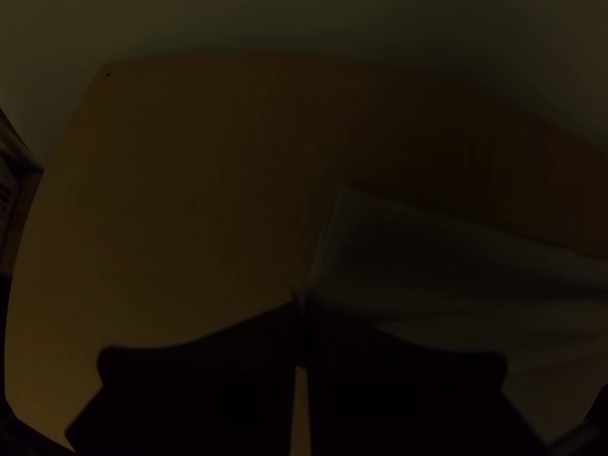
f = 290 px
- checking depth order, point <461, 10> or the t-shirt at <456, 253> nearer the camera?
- the t-shirt at <456, 253>
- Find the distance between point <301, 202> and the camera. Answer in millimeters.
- 217 mm
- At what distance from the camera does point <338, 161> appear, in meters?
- 0.234 m
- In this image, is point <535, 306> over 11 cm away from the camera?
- yes
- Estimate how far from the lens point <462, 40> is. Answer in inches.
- 10.0 in
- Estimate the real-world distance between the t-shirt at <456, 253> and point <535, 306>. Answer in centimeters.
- 8.5 cm
